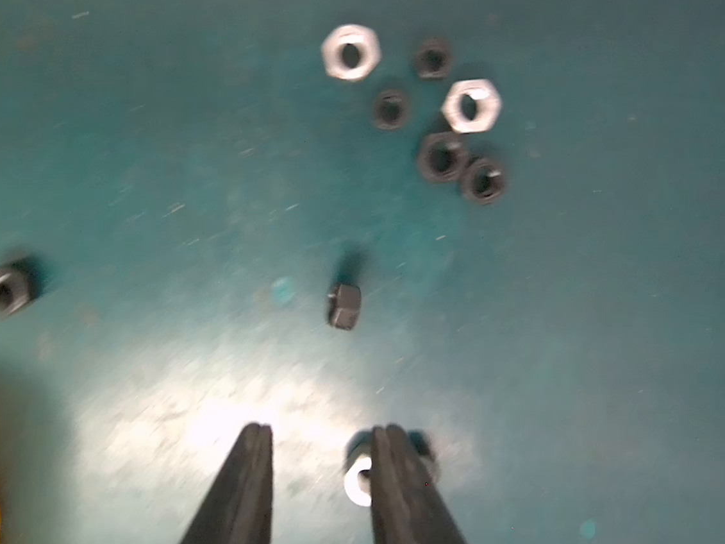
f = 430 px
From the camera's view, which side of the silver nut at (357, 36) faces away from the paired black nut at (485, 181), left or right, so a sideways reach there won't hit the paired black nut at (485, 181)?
left

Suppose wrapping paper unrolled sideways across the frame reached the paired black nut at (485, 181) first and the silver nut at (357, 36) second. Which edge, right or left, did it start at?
right

